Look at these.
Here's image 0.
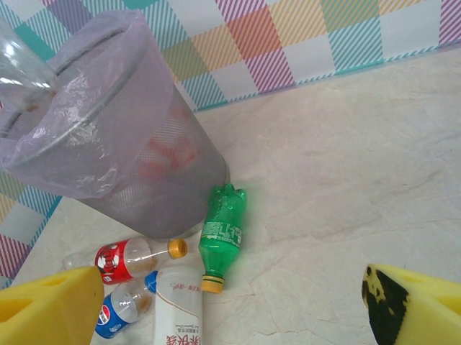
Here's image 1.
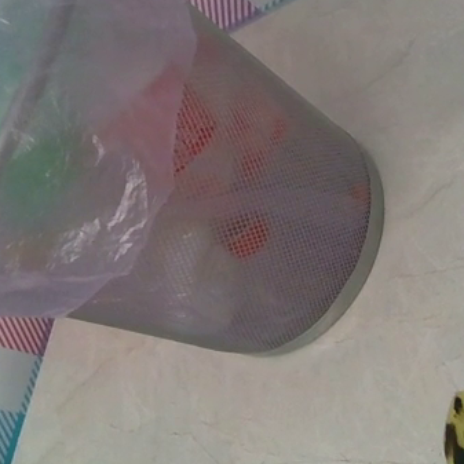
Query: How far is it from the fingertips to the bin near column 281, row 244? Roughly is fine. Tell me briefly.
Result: My estimate: 264 mm.
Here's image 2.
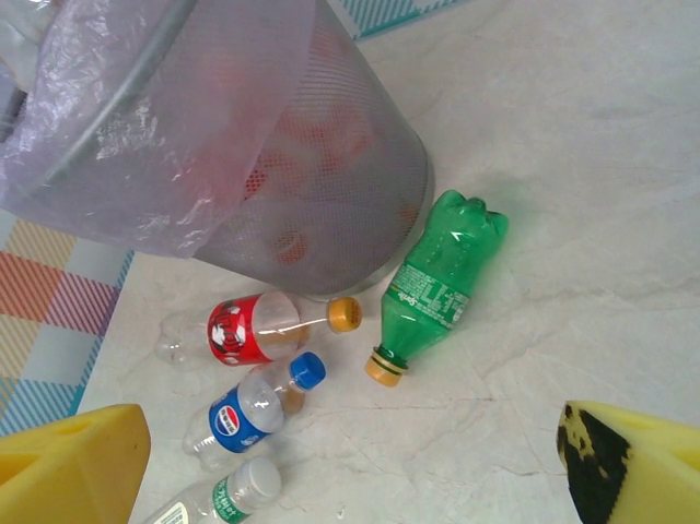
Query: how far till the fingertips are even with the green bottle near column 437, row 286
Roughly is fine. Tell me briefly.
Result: 211 mm from the fingertips.
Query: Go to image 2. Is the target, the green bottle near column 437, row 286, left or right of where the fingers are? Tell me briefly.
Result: For the green bottle near column 437, row 286, it's right.
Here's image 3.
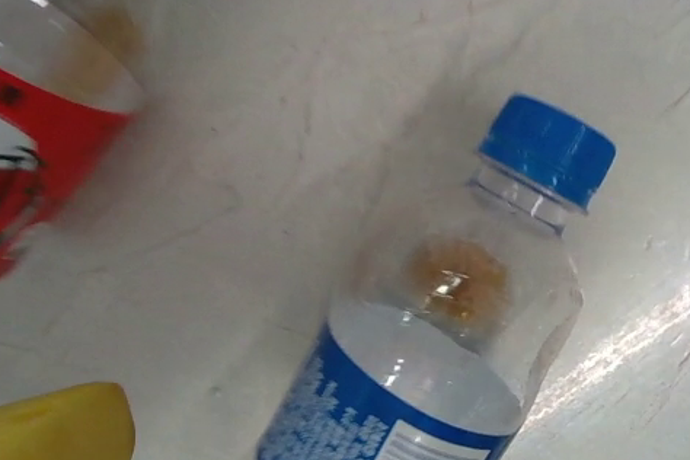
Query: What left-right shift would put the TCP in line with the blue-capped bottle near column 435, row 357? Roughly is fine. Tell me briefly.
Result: 5 mm to the right.
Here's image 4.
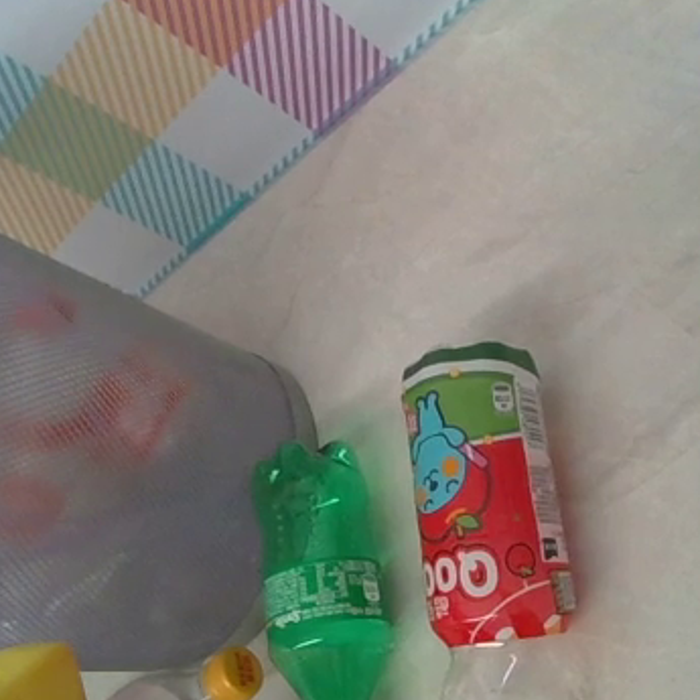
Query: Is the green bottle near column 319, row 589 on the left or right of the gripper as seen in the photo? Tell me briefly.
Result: It's left for the green bottle near column 319, row 589.
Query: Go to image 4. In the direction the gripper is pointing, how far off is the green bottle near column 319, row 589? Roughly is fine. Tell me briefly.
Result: Something like 228 mm.
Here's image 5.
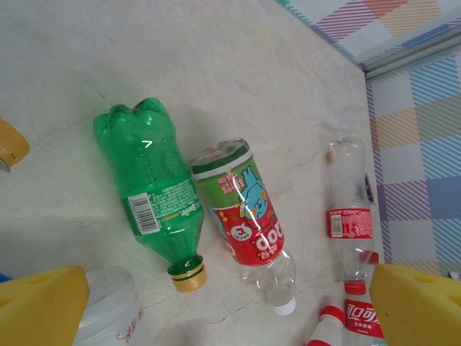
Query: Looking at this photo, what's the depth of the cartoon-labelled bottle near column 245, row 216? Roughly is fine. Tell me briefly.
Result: 263 mm or so.
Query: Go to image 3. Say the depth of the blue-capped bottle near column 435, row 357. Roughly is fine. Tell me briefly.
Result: Roughly 130 mm from the viewpoint.
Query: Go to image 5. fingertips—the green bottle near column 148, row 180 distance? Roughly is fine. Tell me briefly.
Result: Estimated at 135 mm.
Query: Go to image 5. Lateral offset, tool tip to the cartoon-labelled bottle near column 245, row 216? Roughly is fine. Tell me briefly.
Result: Probably 17 mm to the right.
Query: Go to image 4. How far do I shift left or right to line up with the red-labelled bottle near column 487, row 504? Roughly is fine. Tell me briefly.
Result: Looks like 34 mm to the right.
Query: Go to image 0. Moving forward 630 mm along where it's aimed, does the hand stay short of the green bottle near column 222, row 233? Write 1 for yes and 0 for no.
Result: 0
